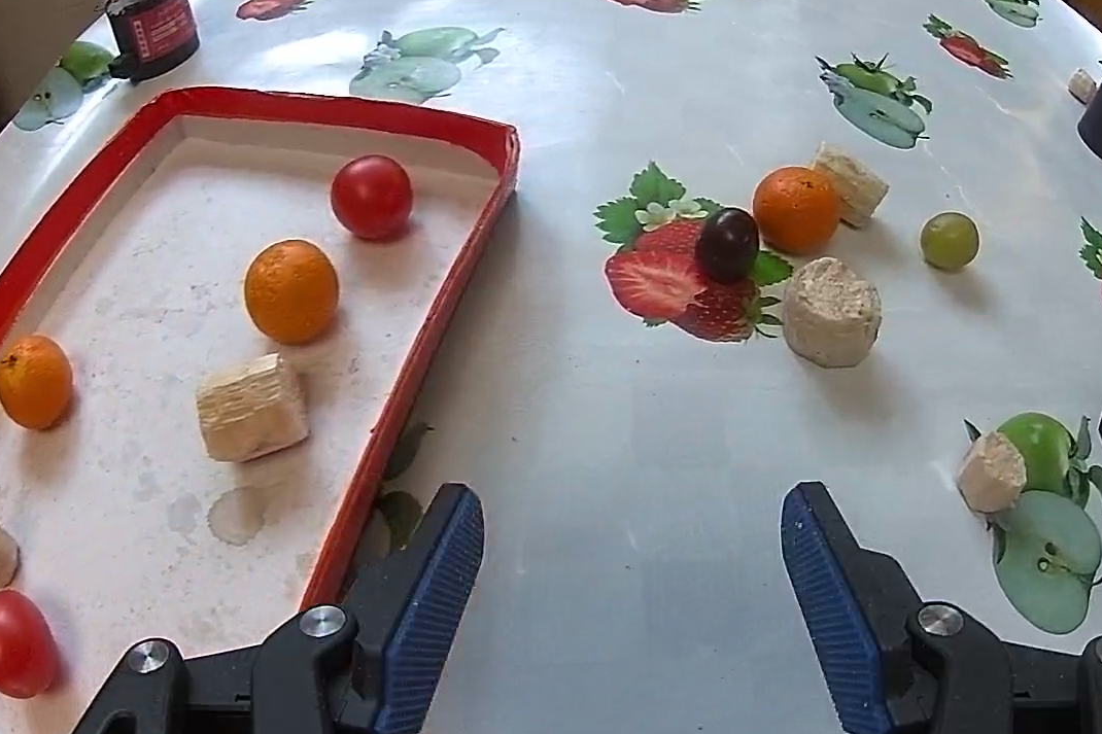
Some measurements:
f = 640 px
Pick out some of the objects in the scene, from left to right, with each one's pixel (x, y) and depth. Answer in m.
- beige rectangular block: [246, 412]; 0.158 m
- orange fruit: [291, 290]; 0.184 m
- red tomato: [372, 198]; 0.216 m
- dark purple grape: [727, 246]; 0.231 m
- orange fruit: [796, 210]; 0.239 m
- green grape: [950, 241]; 0.253 m

